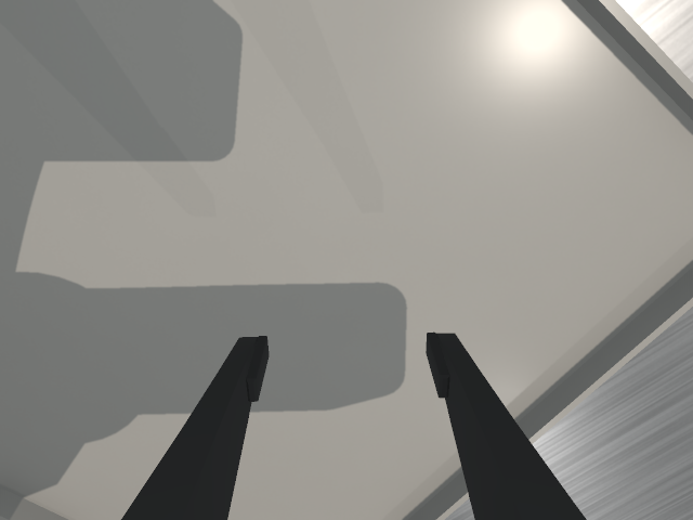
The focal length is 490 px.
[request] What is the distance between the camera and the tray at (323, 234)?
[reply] Roughly 0.123 meters.
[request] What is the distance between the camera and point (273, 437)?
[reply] Roughly 0.147 meters.
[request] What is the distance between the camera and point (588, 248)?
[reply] Roughly 0.126 meters.
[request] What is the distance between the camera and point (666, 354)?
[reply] Roughly 0.142 meters.
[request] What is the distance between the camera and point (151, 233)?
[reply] Roughly 0.123 meters.
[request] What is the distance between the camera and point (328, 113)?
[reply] Roughly 0.112 meters.
